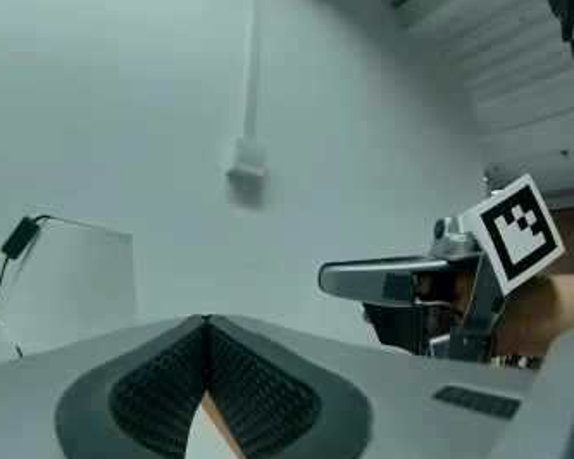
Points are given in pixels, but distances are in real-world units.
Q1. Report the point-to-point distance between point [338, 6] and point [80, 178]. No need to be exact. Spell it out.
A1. One hundred twenty-eight centimetres.

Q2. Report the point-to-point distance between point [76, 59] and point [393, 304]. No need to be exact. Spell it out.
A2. Seventy-four centimetres.

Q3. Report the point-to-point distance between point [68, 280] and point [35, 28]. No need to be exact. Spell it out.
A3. Sixty-three centimetres.

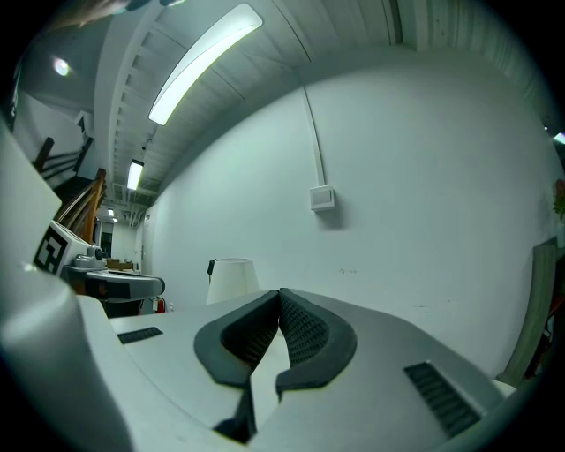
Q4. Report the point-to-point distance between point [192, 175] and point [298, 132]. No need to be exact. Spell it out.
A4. One hundred sixteen centimetres.

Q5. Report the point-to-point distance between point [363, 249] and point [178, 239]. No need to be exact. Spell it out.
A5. One hundred forty-nine centimetres.

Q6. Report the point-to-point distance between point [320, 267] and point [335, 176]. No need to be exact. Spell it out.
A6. Thirty-six centimetres.

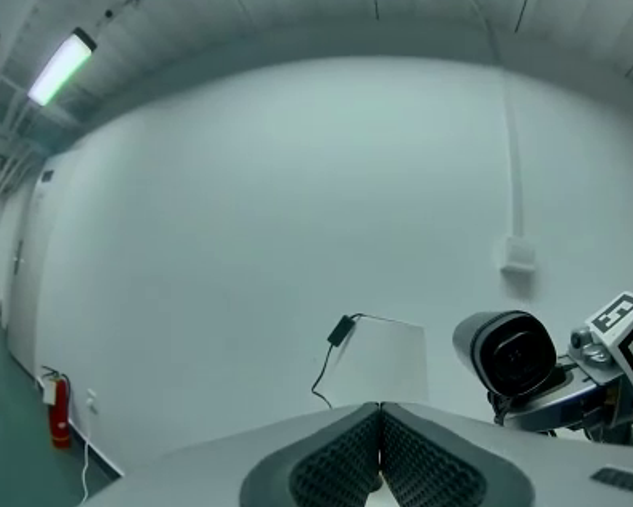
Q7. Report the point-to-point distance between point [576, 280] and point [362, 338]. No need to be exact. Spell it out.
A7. Seventy centimetres.

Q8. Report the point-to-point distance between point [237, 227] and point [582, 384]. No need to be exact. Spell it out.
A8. Eighty-seven centimetres.

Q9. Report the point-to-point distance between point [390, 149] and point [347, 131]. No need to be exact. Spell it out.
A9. Sixteen centimetres.

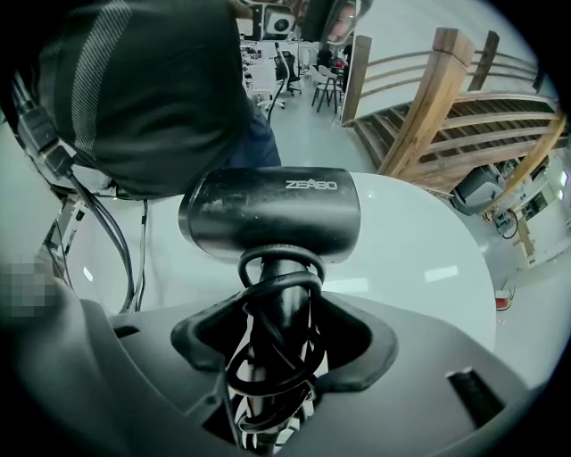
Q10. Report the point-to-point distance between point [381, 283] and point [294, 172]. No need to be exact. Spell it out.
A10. Sixteen centimetres.

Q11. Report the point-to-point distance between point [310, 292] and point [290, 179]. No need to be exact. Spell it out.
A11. Eight centimetres.

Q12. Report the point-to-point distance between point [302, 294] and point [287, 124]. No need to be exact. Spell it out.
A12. Two hundred twelve centimetres.

